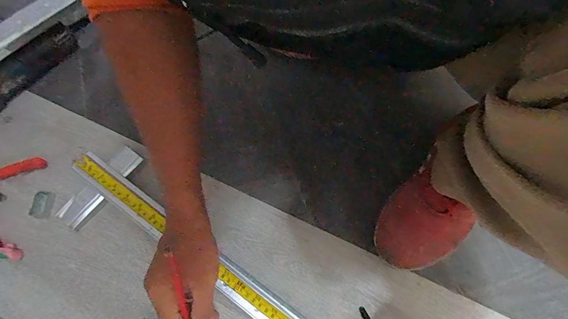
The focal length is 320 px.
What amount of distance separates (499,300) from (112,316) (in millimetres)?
520

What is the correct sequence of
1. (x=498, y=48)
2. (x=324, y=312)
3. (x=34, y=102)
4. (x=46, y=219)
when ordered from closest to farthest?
1. (x=498, y=48)
2. (x=324, y=312)
3. (x=46, y=219)
4. (x=34, y=102)

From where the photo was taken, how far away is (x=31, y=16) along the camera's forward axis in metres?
0.498

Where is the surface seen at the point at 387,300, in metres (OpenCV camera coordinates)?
(0.138, 0.189, 0.425)

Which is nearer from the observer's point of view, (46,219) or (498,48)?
(498,48)

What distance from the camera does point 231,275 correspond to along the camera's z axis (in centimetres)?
40.2

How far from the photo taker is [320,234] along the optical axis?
463 mm

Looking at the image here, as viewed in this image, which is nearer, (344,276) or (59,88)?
(344,276)

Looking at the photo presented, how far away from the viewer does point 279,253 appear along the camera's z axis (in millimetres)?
453

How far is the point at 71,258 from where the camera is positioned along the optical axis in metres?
0.447

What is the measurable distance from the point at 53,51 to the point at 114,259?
0.399 m

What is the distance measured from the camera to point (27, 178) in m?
0.486

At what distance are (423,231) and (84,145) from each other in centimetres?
53.8

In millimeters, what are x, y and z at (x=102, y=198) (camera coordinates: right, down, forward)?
(-274, 59, 465)

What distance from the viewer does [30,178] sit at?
48.6 cm

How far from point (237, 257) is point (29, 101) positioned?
47.4 centimetres

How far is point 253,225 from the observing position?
47.2 cm

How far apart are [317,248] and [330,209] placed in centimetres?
6.3

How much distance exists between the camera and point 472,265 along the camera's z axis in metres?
0.443

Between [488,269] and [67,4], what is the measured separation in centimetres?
78.4

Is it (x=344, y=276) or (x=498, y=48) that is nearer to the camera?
(x=498, y=48)

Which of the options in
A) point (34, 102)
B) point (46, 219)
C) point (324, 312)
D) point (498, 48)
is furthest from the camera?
point (34, 102)

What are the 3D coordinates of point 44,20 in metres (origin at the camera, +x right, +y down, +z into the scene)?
(-0.398, -0.230, 0.515)
